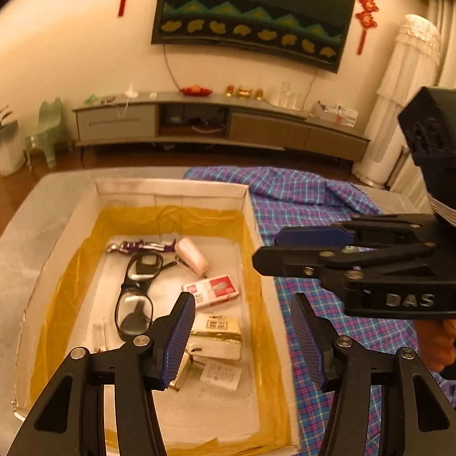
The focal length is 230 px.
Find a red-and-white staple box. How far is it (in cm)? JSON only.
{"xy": [213, 289], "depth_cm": 29.5}
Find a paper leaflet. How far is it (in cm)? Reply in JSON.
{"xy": [222, 373], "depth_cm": 21.3}
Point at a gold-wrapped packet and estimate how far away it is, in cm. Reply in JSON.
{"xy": [218, 335], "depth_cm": 20.6}
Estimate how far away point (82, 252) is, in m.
0.23
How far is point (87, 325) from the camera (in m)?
0.23
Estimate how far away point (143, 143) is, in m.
1.60
